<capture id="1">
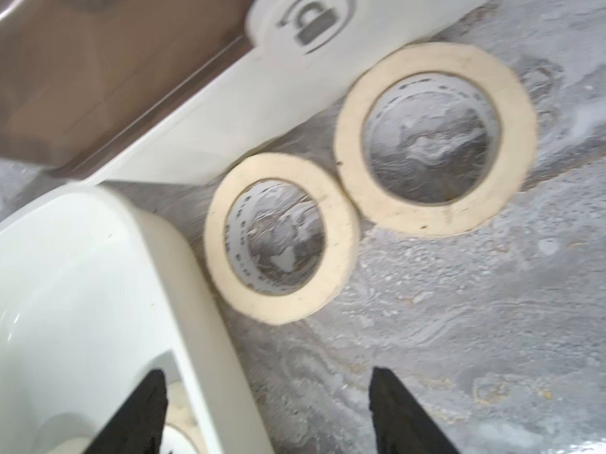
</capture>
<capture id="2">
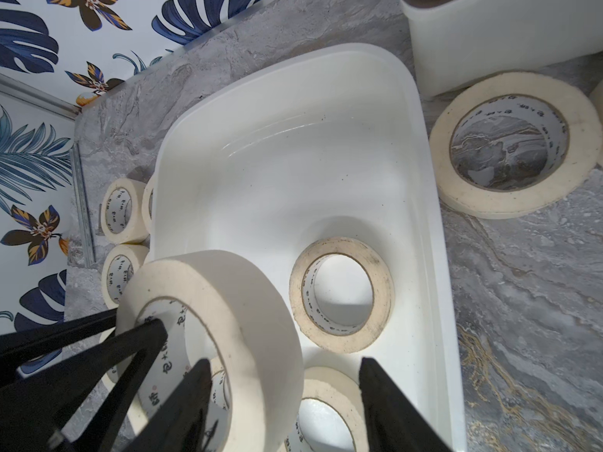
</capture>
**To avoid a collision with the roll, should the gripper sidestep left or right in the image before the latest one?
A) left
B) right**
A)

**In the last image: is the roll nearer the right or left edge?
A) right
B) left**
A)

